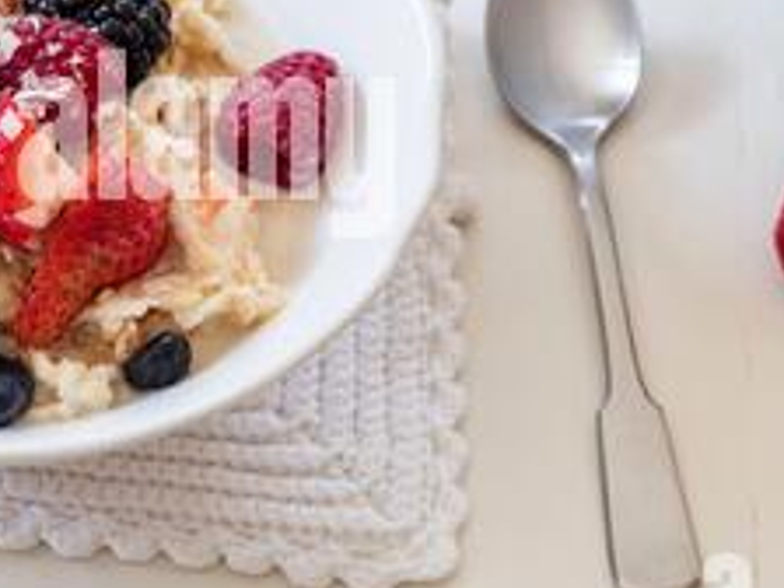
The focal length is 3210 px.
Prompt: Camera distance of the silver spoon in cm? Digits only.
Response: 67

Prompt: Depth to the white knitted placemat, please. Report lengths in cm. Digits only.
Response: 61

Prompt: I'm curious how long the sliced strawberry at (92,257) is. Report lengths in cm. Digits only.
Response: 4

